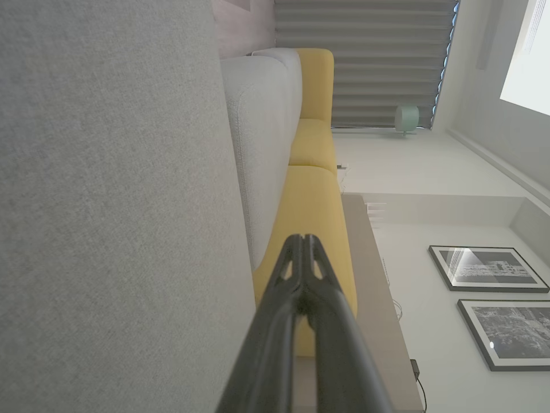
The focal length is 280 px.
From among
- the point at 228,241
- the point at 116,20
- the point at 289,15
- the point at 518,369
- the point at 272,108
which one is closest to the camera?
the point at 116,20

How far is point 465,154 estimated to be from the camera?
2.679 m

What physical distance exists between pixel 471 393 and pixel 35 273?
148.4 cm

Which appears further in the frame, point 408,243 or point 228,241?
point 408,243

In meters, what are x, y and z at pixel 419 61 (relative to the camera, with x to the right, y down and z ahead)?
(1.730, -1.756, 3.155)

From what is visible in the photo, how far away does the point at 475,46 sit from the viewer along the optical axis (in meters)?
2.816

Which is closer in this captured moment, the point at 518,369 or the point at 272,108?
the point at 272,108

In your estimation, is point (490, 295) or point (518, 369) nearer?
point (518, 369)

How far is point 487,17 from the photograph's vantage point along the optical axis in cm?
264.9

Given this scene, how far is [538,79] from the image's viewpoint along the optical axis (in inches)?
74.79

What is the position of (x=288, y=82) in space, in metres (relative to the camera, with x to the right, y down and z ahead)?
(0.068, -0.640, 1.425)

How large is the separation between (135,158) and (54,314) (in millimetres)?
108

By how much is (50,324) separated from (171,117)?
0.577ft

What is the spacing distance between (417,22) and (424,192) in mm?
2262

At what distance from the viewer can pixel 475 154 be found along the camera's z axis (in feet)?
8.645

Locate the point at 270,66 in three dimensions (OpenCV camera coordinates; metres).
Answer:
(-0.019, -0.563, 1.107)

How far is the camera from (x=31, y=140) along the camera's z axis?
0.452ft

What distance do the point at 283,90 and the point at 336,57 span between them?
2.627 metres

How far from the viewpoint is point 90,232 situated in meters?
0.175

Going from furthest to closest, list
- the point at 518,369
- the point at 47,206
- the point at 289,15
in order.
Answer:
1. the point at 289,15
2. the point at 518,369
3. the point at 47,206

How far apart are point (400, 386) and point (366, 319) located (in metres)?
0.275

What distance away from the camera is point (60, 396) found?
0.166 meters

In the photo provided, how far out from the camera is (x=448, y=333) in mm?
1313
